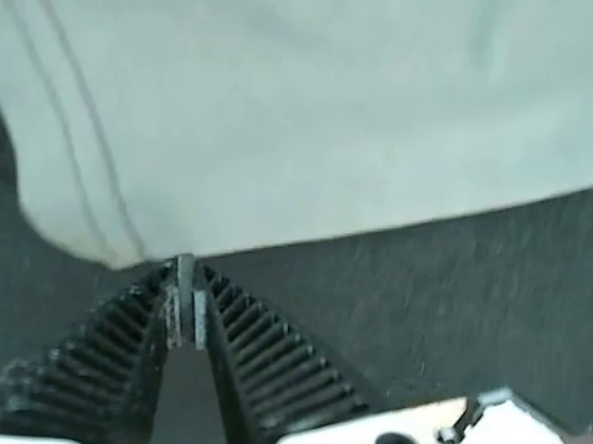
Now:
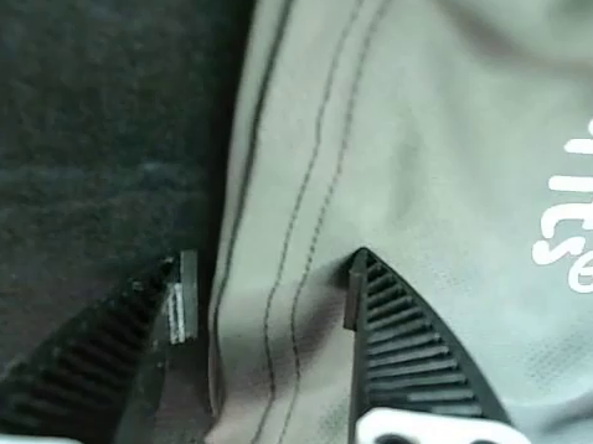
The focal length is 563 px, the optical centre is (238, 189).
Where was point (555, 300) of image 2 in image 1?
[375, 34]
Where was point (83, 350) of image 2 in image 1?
on the gripper
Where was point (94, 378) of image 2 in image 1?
on the gripper
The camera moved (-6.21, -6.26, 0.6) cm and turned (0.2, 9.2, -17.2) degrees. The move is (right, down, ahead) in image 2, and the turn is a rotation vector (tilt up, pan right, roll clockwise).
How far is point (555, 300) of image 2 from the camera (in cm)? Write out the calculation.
Match in image 1: (375, 34)
Lens distortion: small
Corrected for the turn = (375, 34) rotated by (-0.2, -9.2, 17.2) degrees = (321, 74)
Parallax in x = 321 - 555 = -234 px
Pixels from centre = 321 - 238 = 83 px
Depth = (focal length * move right - pixels from centre * move ahead) / parallax = (563 * (-6.21) - 83 * 0.6) / (-234) = (-3496.23 - 49.8) / (-234) = -3546.03 / (-234) = 15.2 cm
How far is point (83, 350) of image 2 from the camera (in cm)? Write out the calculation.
Match in image 1: it moves with the camera, so can't triangulate
Estimated depth ≈ 9.1 cm
